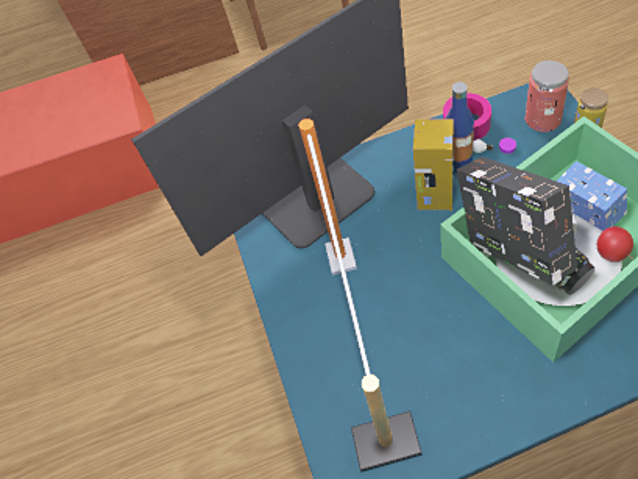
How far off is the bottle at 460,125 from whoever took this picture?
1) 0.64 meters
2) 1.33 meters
2

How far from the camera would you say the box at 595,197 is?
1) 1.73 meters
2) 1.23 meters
2

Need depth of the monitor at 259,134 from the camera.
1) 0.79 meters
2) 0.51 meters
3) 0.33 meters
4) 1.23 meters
4

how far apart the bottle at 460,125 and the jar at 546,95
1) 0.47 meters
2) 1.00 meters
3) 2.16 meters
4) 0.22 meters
4

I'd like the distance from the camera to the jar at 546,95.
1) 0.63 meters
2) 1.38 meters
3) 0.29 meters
2

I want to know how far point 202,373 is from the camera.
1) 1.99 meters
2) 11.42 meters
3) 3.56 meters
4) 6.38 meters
1

